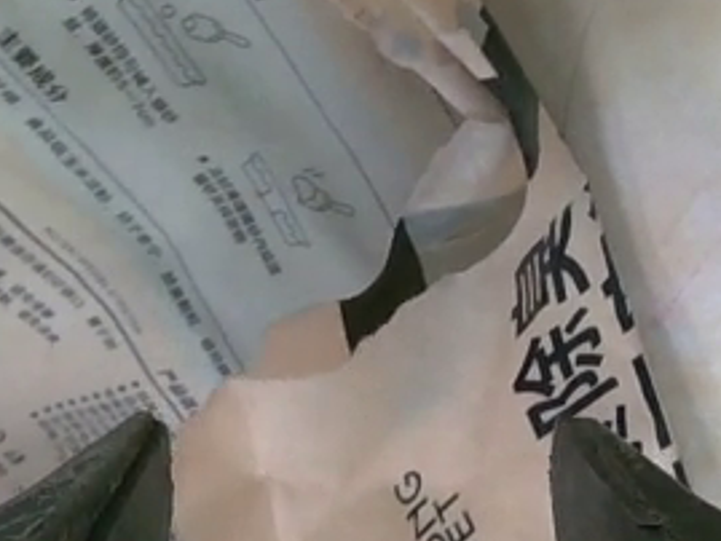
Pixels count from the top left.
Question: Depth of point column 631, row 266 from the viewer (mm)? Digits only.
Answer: 231

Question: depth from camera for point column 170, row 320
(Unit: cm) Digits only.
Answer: 25.2

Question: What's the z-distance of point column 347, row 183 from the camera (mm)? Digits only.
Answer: 224

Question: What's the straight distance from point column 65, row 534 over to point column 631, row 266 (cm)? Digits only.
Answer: 16.1

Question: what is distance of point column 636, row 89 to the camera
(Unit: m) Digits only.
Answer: 0.205

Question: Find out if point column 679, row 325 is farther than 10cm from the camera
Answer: Yes.

